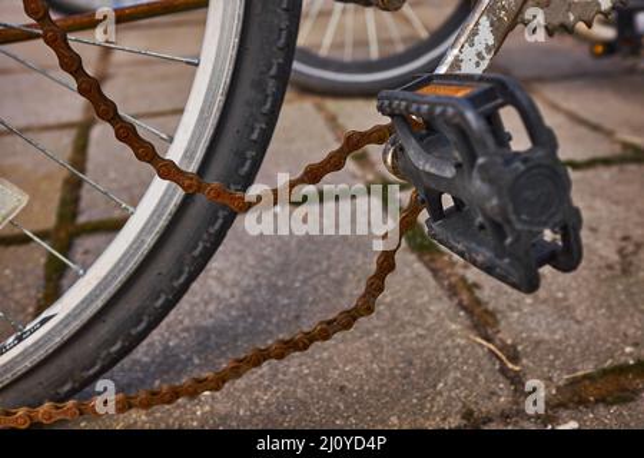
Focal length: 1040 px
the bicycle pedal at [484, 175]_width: 75 mm.
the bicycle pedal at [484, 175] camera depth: 496 mm.
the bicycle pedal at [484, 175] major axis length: 115 mm.
